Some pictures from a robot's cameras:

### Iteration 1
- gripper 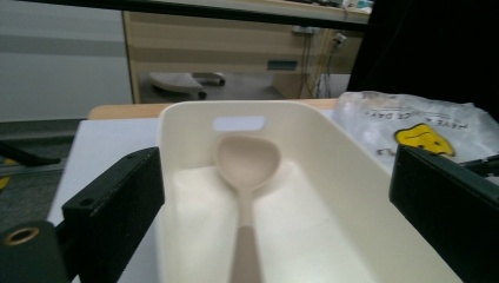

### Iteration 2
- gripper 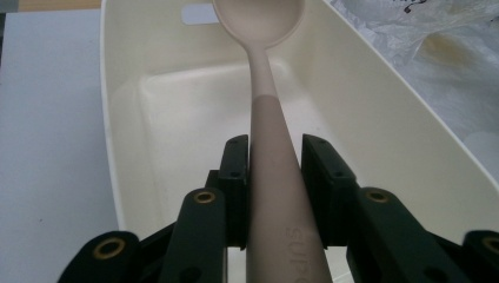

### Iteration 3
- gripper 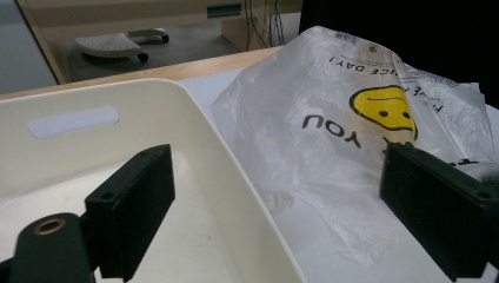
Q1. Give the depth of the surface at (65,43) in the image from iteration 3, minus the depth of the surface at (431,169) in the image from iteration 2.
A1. 158.1 centimeters

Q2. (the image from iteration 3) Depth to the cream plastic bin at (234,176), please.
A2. 17.4 centimeters

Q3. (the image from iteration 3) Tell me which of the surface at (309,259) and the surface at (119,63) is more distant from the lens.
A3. the surface at (119,63)

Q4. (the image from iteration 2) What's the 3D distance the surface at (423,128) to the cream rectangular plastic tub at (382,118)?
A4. 3.5 centimeters

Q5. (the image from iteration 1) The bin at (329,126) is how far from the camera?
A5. 31.3 centimeters

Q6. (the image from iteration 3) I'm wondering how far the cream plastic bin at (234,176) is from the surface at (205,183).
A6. 8.0 centimeters

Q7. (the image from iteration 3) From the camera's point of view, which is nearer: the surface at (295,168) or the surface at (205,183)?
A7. the surface at (205,183)

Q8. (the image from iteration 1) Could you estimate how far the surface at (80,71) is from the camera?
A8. 121.6 centimeters

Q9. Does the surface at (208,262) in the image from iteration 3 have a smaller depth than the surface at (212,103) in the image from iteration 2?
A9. yes

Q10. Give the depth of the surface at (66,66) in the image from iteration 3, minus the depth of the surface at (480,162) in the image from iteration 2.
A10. 116.3 centimeters

